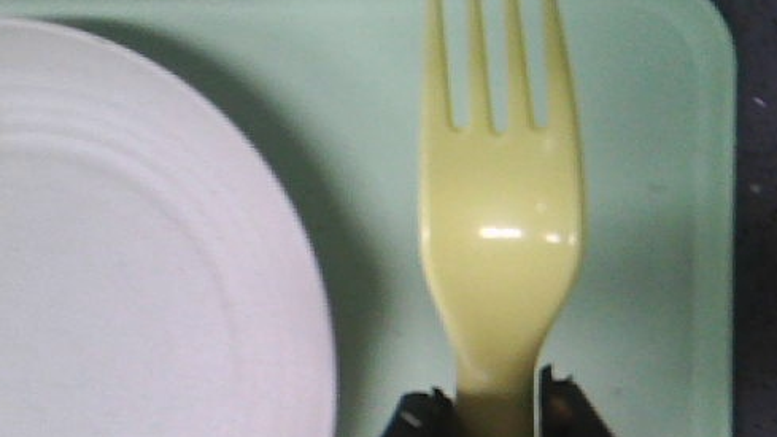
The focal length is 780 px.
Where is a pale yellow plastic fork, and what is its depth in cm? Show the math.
Position in the image: (502, 215)
Opposite edges: (432, 295), (564, 295)
Size in pixels = 564 - 432 = 132 px
Actual size ≈ 1.9 cm
Depth = focal length · actual size / size in pixels = 780 · 1.9 / 132 = 11.2 cm
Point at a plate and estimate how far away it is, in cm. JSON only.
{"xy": [156, 345], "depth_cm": 24.7}
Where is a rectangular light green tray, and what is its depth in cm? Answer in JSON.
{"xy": [304, 54], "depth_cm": 24.8}
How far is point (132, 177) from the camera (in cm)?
24.7
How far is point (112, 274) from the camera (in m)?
0.25
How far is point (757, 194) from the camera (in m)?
0.24
